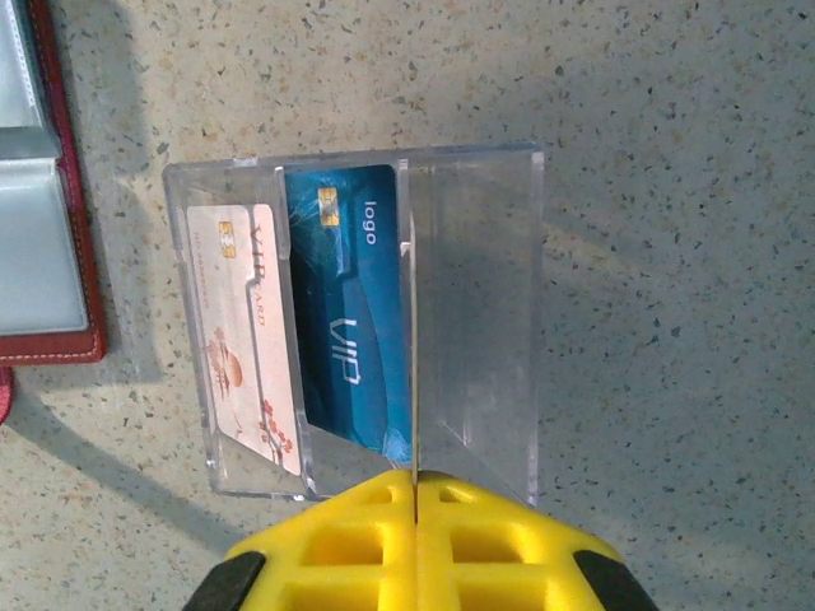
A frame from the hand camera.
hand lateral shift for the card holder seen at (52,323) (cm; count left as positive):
13.4
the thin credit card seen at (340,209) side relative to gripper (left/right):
left
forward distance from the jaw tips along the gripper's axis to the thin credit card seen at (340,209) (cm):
6.6
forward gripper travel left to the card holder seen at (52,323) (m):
0.093
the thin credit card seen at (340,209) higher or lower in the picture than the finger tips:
higher
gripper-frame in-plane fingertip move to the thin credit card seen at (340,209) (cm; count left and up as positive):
2.0, 3.7
